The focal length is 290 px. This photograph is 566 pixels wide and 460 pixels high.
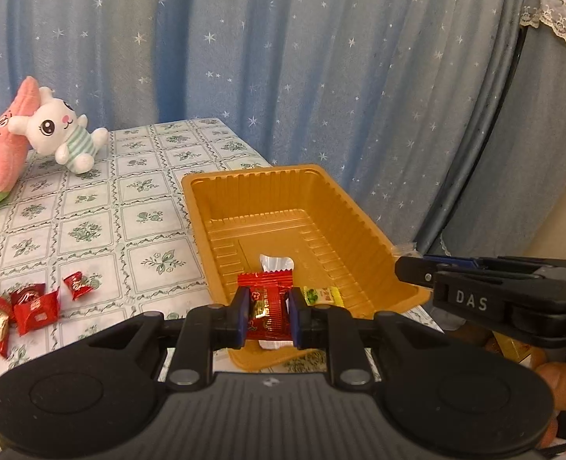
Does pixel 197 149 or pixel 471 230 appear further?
pixel 471 230

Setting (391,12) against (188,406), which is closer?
(188,406)

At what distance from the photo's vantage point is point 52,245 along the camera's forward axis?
12.02 inches

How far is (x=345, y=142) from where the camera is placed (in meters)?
0.859

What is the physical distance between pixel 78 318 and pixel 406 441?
32.5 centimetres

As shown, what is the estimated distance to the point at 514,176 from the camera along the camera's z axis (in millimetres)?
758

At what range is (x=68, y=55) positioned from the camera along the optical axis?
491mm

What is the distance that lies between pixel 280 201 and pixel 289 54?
19.84 inches

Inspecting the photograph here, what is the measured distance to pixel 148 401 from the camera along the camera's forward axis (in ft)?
0.160

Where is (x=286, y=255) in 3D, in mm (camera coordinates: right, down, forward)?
(4, 32, 381)

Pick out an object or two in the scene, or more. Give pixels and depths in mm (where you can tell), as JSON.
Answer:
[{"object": "checked tablecloth", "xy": [83, 210], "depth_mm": 367}, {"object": "small yellow-green sweet", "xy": [322, 295], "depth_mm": 322}, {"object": "red candy packet", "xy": [265, 312], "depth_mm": 139}, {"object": "white wrapper", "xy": [276, 264]}, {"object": "orange tray", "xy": [360, 226], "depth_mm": 361}]

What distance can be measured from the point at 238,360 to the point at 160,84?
0.695 metres

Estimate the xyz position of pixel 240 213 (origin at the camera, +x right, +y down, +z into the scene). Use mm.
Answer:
(-61, -24, 419)

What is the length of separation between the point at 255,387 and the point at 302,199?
403 mm

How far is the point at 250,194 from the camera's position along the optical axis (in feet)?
1.351

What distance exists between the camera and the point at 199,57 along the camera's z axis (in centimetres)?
63.4

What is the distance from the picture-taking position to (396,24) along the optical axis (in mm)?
692

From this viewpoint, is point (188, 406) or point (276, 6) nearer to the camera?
point (188, 406)
